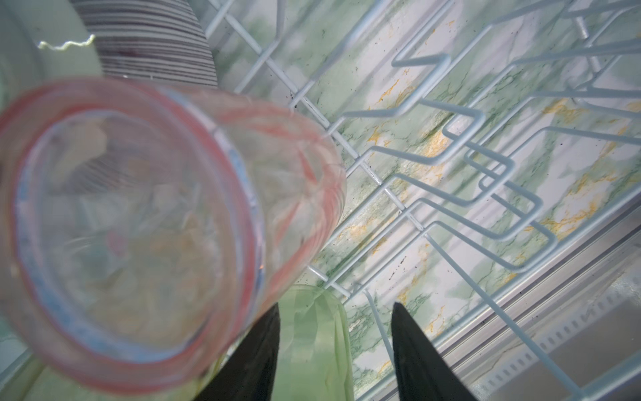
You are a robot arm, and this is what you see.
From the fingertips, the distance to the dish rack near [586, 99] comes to twenty-four centimetres.
